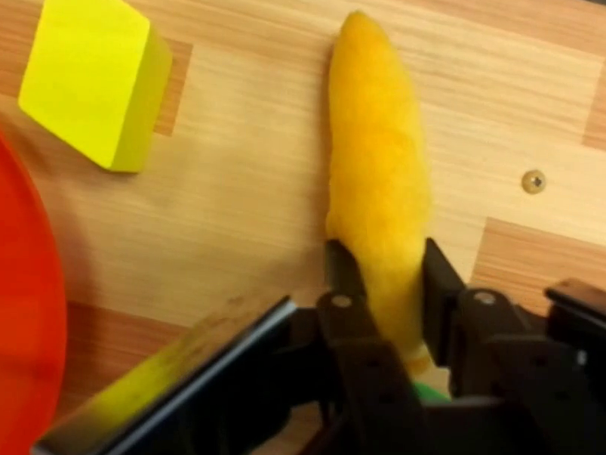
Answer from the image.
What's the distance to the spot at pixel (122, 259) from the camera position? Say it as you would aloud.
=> eighteen centimetres
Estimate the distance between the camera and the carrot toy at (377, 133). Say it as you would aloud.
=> sixteen centimetres
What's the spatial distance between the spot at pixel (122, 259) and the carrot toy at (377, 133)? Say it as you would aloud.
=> nine centimetres
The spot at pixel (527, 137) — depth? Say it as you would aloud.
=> nineteen centimetres
